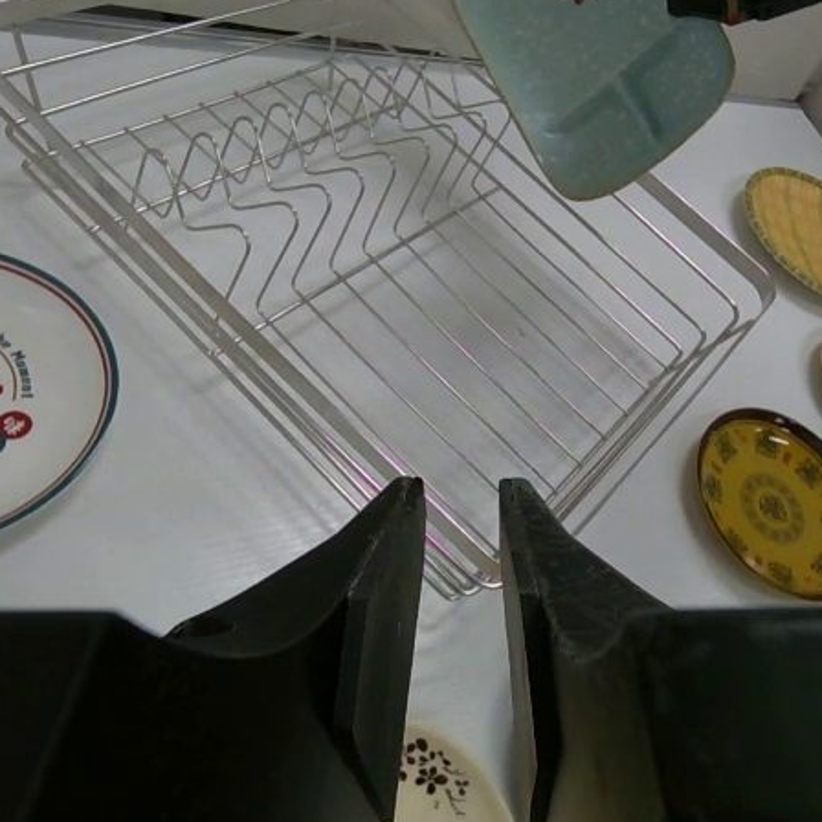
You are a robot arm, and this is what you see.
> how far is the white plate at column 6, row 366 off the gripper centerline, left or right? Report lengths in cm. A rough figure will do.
left by 25 cm
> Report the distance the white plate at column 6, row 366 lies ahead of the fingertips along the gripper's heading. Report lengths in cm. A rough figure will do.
18 cm
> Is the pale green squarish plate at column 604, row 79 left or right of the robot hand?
right
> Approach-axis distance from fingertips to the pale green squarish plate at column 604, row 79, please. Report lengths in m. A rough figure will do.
0.37 m
